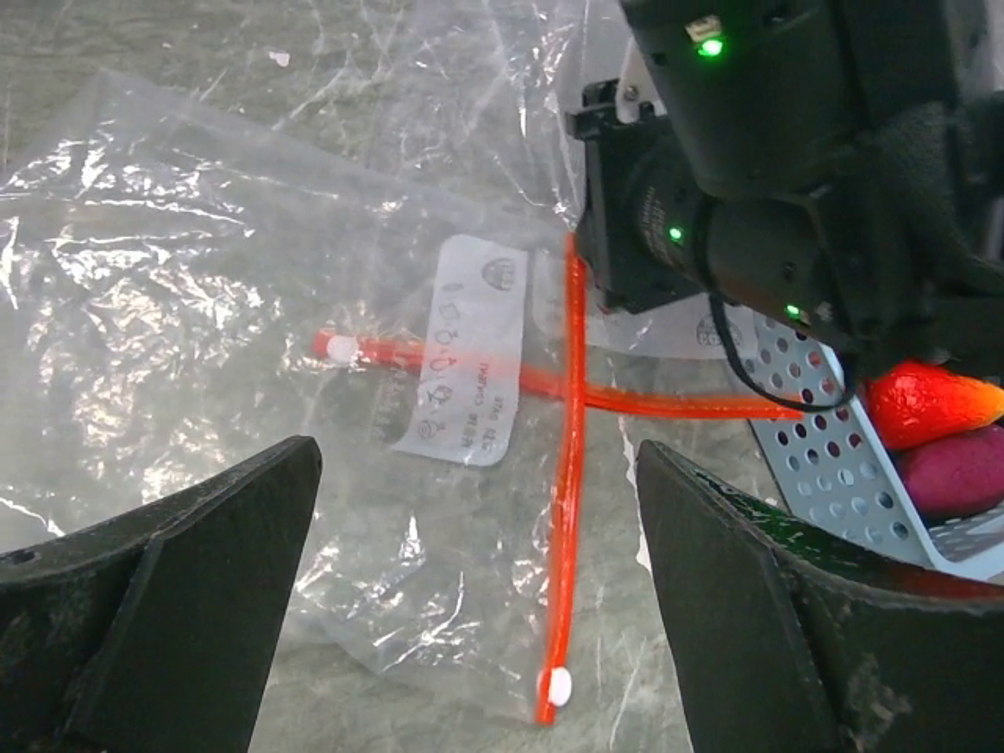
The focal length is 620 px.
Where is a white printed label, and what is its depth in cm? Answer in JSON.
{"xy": [468, 383], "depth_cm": 33.0}
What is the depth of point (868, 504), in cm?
29.8
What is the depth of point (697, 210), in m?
0.214
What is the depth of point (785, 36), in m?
0.135
